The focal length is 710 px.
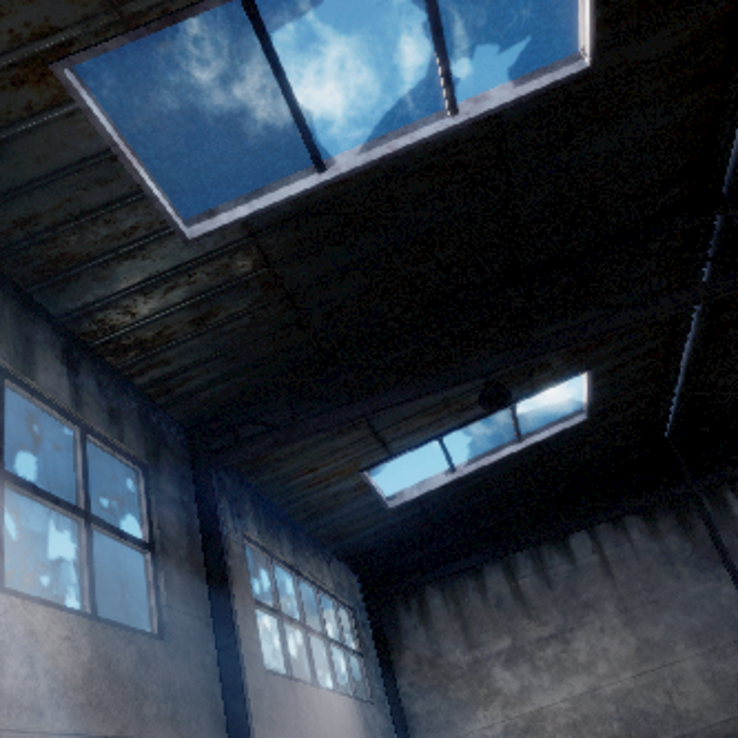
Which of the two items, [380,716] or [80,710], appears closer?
[80,710]

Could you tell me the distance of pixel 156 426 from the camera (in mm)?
9002

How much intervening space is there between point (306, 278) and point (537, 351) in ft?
9.97

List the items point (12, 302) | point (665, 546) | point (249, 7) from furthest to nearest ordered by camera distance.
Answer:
point (665, 546) → point (12, 302) → point (249, 7)

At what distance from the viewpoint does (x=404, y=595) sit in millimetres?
16062

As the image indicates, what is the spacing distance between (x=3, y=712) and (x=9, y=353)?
306cm

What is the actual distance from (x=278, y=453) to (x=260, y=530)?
125 centimetres

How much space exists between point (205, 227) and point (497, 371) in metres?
3.89

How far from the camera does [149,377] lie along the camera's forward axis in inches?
350

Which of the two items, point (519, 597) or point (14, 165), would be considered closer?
point (14, 165)

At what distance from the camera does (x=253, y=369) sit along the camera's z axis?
9351 mm

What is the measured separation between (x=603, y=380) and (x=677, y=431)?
4559mm

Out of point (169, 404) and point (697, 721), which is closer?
point (169, 404)

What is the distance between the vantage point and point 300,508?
12806mm

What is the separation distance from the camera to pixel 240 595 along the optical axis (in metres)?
9.46

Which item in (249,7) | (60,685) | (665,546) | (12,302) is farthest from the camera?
(665,546)

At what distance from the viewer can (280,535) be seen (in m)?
12.0

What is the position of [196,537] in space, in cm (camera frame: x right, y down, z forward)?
(-205, 209, 886)

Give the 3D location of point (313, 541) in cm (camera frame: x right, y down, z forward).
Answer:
(-102, 341, 1382)

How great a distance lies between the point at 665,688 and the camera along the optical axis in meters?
13.5

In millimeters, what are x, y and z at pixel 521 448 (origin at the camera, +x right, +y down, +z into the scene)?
(3102, 1640, 13874)

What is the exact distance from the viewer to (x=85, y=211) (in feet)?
22.7

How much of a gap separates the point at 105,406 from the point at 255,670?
3.80 metres
